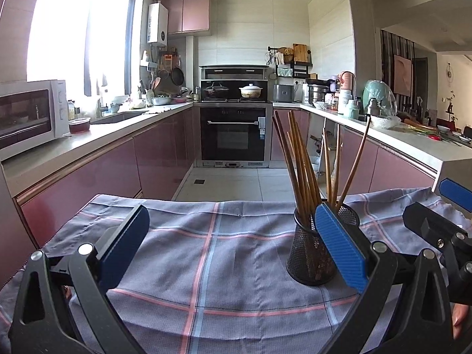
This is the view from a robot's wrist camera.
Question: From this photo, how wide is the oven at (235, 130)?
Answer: 0.82 meters

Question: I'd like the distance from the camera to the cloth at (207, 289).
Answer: 0.22 meters

